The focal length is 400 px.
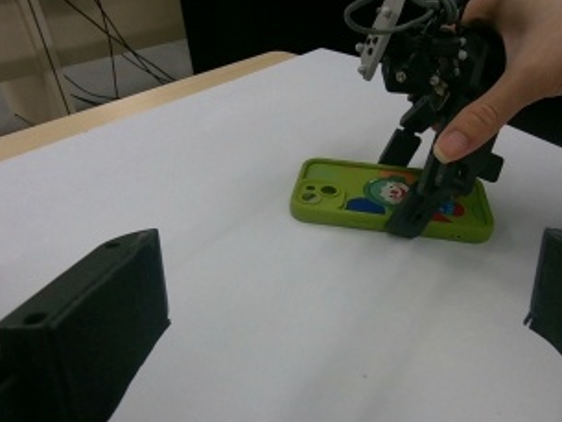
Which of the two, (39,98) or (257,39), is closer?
(257,39)

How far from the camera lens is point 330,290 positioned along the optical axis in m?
0.25

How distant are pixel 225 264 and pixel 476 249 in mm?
179

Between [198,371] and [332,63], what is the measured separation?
0.52 meters

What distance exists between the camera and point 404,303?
24.0cm

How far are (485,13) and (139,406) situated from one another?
0.28 meters

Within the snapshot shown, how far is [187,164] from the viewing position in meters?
0.37

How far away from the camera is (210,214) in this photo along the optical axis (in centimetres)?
31.3

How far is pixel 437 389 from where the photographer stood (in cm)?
19.3

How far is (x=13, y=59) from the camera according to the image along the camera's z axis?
1.47 meters

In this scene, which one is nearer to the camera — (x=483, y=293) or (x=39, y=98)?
(x=483, y=293)

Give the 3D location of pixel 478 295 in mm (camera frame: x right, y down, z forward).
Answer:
(126, 54, 243)

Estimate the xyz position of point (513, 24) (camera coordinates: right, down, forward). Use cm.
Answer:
(13.1, -10.5, 21.4)

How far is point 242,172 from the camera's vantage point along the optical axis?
0.36 metres

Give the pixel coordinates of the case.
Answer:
(391, 198)

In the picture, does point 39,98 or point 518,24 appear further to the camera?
point 39,98

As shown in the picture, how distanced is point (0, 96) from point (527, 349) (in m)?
2.62

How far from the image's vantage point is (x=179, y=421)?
18.5cm
